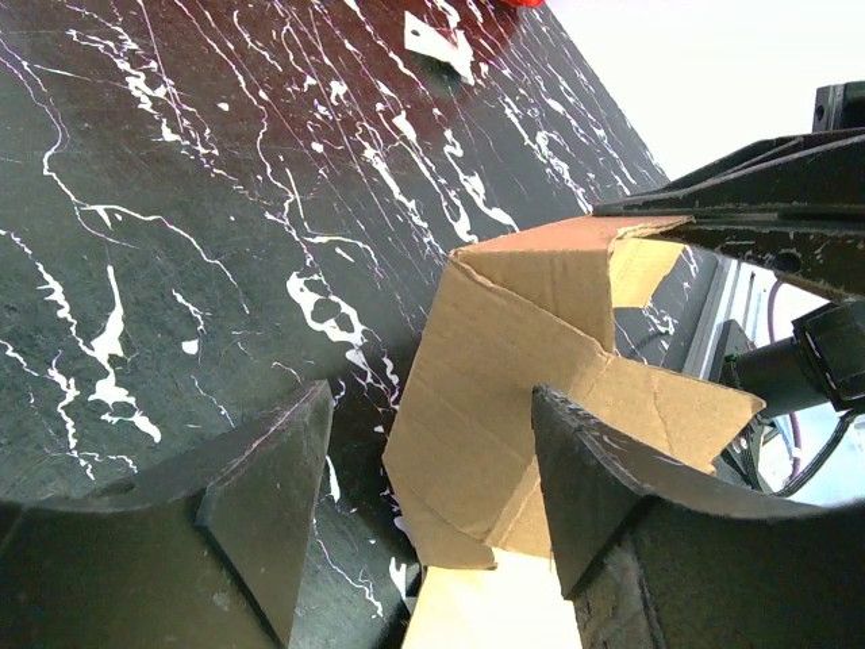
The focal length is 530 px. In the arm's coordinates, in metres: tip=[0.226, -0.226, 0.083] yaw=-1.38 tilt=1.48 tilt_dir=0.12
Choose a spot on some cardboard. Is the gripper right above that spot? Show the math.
Cardboard: at (521, 317)
Spot straight below the gripper: (306, 468)
Offset right in the picture ≈ 0.013 m
Offset up in the picture ≈ 0.018 m
Picture right, in the arm's axes = (cos(yaw), sin(yaw)) = (cos(-1.38), sin(-1.38)) = (0.190, -0.982)
Picture up, in the arm's axes = (-sin(yaw), cos(yaw)) = (0.982, 0.190)
Move = offset right × picture right + offset up × picture up = 0.013 × (0.190, -0.982) + 0.018 × (0.982, 0.190) = (0.020, -0.009) m
New position = tip + move = (0.226, -0.226) + (0.020, -0.009) = (0.246, -0.235) m
Length of the move = √(0.020² + (-0.009)²) = 0.022 m
Lined up (within 0.02 m)? 0.022 ≥ 0.02, so no
